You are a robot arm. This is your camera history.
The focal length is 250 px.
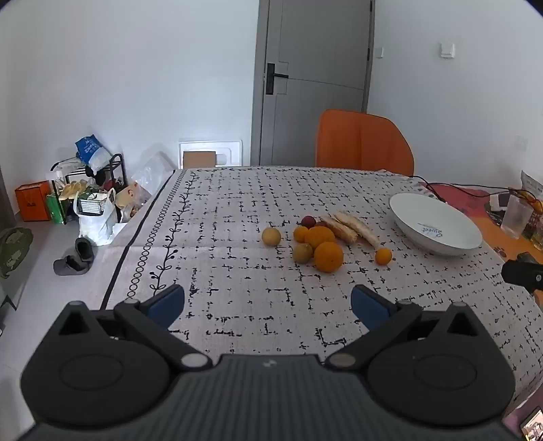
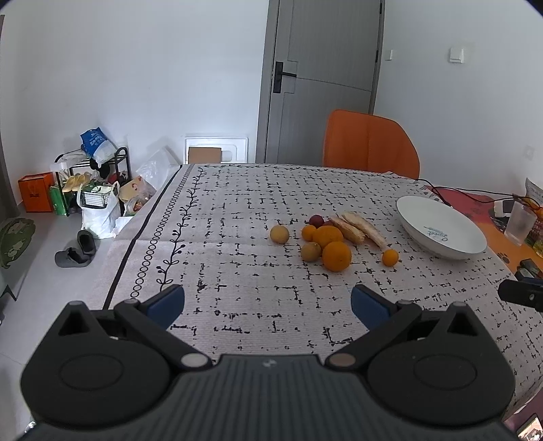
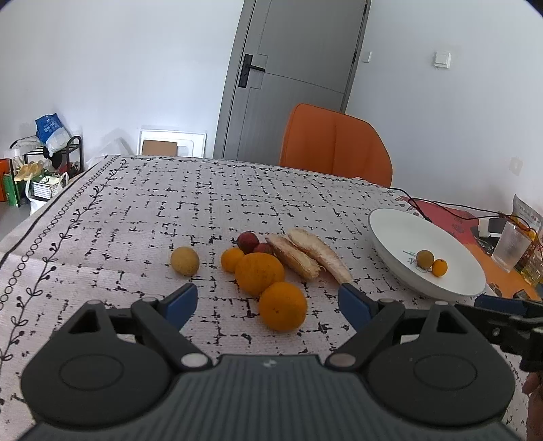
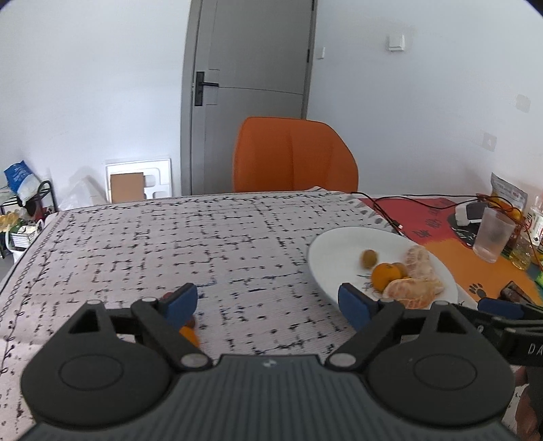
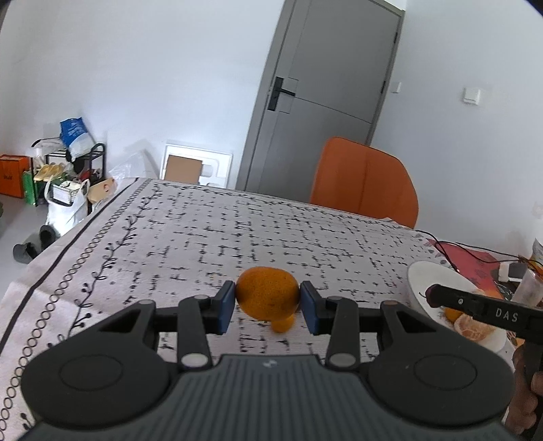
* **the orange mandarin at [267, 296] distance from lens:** 0.130 m
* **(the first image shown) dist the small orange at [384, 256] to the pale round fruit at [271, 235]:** 0.165 m
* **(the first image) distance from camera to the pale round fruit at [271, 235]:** 0.357 m
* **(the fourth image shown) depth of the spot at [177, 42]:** 1.215 m
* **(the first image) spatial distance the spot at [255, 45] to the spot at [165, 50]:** 0.638 m
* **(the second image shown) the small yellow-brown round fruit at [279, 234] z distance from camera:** 0.357 m
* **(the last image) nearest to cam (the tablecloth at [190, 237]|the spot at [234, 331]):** The spot at [234, 331]
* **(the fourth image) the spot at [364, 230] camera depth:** 0.373 m
